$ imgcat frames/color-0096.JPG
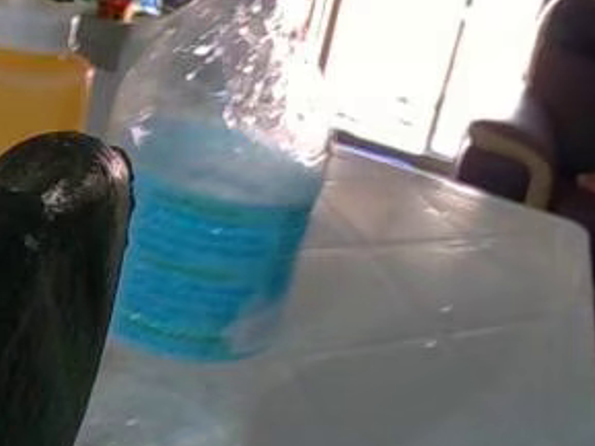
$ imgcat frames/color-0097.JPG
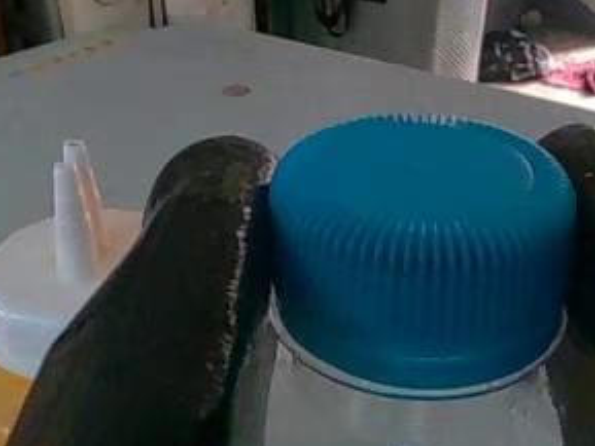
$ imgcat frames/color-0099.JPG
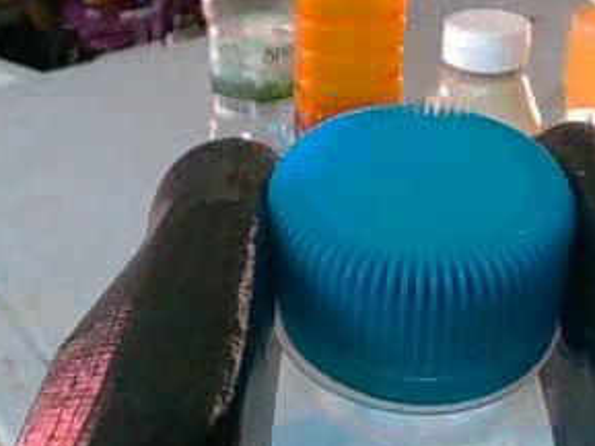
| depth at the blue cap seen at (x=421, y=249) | 7.4 centimeters |
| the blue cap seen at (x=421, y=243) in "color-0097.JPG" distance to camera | 7.3 centimeters |
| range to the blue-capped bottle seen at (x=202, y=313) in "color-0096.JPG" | 22.0 centimeters |
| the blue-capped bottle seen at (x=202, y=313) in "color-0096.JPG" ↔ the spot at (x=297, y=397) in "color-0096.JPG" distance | 15.6 centimeters |
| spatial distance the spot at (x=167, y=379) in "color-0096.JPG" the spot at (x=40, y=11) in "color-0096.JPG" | 12.2 centimeters |
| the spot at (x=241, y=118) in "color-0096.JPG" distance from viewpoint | 21.2 centimeters |
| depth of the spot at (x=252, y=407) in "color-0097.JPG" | 6.8 centimeters |
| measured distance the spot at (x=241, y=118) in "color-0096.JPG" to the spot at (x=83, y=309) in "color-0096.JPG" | 13.5 centimeters |
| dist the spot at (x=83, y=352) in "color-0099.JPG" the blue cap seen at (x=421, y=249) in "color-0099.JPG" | 2.9 centimeters |
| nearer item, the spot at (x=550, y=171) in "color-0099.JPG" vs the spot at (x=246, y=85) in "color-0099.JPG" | the spot at (x=550, y=171) in "color-0099.JPG" |
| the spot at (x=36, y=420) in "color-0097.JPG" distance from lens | 6.4 centimeters |
